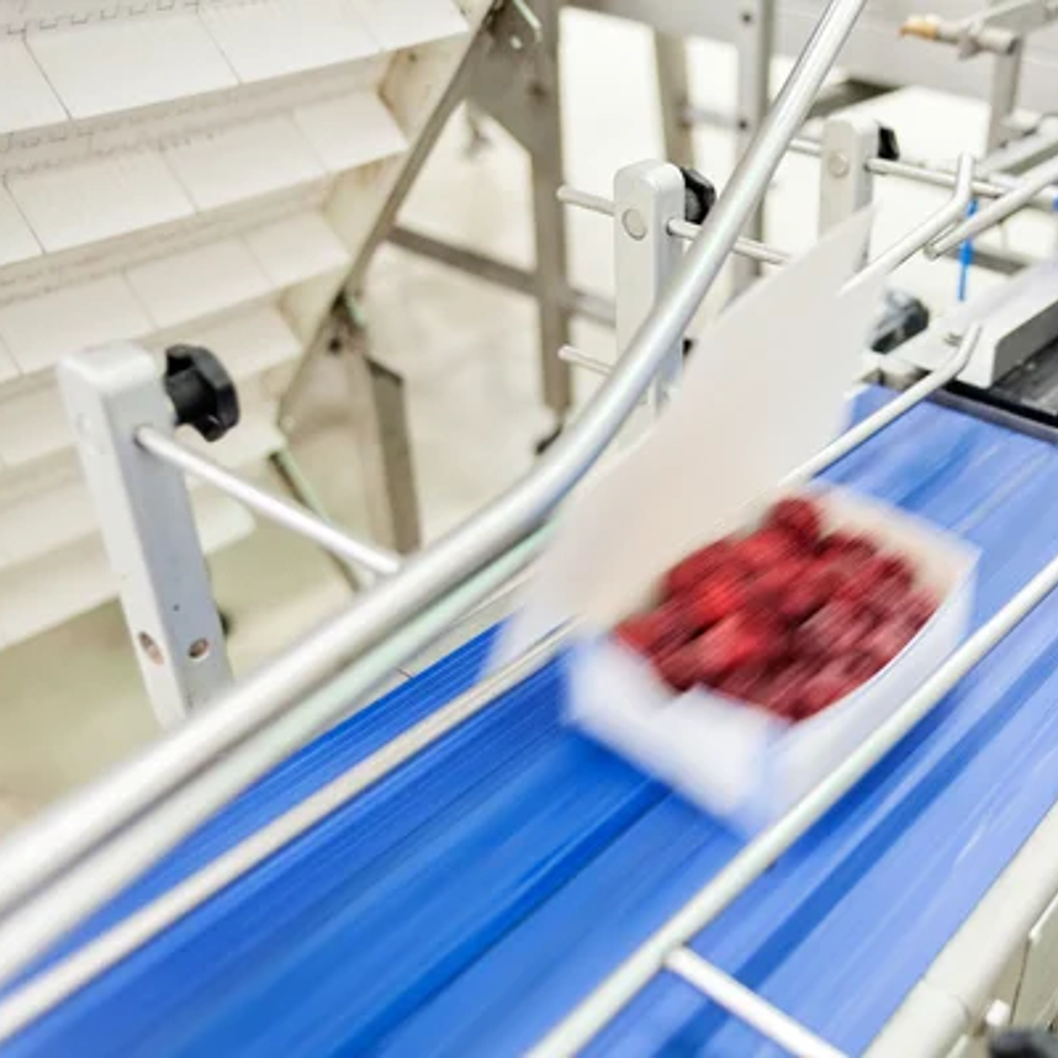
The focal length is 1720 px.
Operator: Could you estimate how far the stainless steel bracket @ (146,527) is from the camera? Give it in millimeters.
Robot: Close to 737 mm.
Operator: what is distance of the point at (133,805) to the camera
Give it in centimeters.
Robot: Looks like 52.6 cm.
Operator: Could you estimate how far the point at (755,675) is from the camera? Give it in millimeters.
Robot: Close to 686 mm.
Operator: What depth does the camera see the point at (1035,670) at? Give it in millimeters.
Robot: Looks like 772 mm.
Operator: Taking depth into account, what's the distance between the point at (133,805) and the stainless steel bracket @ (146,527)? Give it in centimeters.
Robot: Around 23.9 cm.
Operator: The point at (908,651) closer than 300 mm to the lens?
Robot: No.
